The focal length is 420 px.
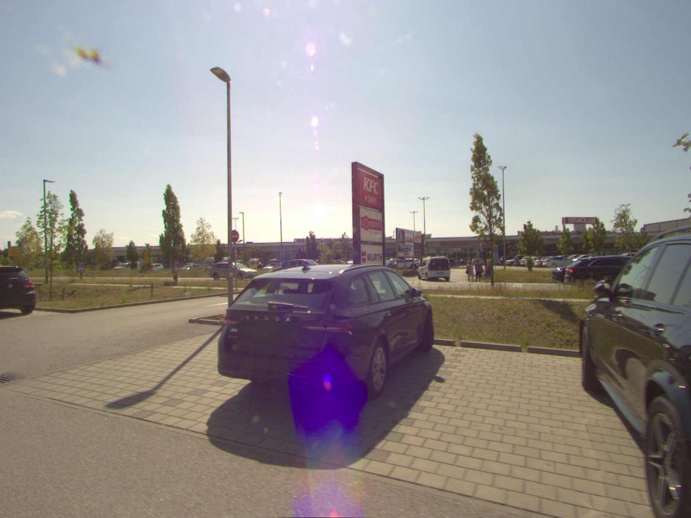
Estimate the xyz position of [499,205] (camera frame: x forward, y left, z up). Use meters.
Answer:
(19.39, -6.84, 2.28)

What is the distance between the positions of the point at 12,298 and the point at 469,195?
18.1 m

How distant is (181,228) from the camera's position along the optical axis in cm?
2964

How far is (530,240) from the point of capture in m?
43.6

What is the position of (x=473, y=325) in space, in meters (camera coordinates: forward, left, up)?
(12.76, -3.77, -1.88)

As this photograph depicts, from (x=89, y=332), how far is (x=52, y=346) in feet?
5.31

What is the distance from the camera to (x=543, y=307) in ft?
46.5

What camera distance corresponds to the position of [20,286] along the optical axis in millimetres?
12280

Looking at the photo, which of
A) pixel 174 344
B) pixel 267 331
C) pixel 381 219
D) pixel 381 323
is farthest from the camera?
pixel 381 219

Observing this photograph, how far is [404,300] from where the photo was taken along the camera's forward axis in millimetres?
6037

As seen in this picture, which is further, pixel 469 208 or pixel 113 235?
pixel 113 235

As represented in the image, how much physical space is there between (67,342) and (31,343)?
2.55 ft

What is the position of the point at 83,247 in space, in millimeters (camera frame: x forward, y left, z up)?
(33651, 21609, 961)

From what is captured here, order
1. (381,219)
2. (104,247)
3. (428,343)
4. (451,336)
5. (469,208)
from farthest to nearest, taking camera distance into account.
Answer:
(104,247) → (469,208) → (381,219) → (451,336) → (428,343)

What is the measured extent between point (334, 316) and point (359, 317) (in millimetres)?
408

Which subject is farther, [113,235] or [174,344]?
[113,235]

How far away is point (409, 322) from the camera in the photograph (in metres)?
6.04

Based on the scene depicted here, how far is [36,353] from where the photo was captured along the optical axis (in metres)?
6.88

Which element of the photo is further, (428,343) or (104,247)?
(104,247)

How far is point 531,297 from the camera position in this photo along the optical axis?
1806cm

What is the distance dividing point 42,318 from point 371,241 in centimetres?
1008

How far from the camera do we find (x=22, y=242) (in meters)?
57.4

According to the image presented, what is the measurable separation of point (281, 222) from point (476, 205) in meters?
40.4
